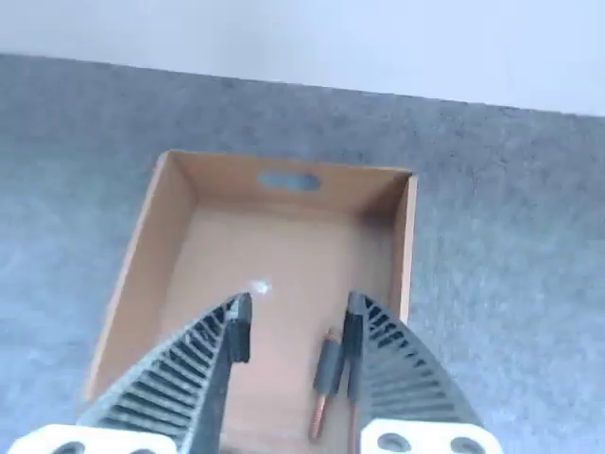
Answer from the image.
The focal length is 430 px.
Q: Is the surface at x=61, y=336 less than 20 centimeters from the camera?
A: no
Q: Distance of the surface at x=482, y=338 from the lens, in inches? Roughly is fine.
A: about 12 inches
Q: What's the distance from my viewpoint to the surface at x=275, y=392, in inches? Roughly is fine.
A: about 12 inches
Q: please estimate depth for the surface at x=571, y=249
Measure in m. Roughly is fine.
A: about 0.32 meters
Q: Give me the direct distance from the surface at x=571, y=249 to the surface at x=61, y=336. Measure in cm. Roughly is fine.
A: about 40 centimeters
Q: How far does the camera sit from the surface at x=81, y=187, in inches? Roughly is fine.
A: about 16 inches
